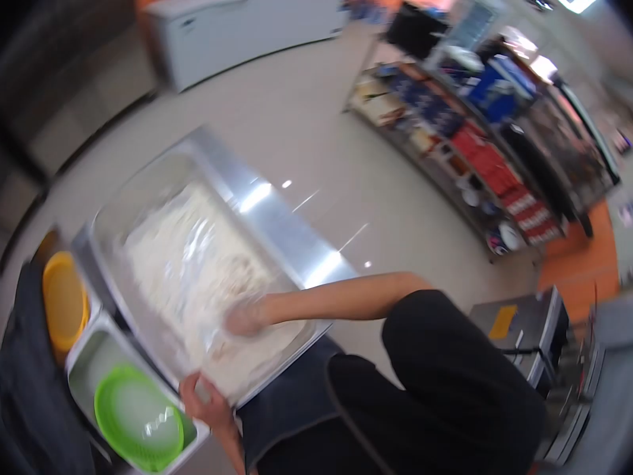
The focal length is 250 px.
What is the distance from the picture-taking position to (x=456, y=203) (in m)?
1.78

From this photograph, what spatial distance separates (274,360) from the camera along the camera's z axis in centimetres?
43.6

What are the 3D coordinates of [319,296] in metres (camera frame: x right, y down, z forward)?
(0.004, 0.082, 0.332)

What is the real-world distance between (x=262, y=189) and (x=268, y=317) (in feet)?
1.32

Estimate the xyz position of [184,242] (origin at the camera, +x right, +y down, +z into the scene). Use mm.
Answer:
(-334, 10, 557)

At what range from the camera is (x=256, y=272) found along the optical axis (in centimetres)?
55.3

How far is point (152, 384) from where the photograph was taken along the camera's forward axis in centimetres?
31.5

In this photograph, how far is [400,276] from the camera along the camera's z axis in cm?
33.9

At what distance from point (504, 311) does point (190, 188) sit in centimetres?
161.3

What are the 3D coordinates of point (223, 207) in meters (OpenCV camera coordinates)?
(-0.234, -0.076, 0.583)

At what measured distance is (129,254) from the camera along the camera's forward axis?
1.612 feet

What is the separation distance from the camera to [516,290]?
1.61 m

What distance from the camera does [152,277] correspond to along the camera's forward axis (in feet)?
1.64

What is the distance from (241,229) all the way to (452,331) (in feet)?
1.65

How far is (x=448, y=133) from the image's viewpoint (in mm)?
1389
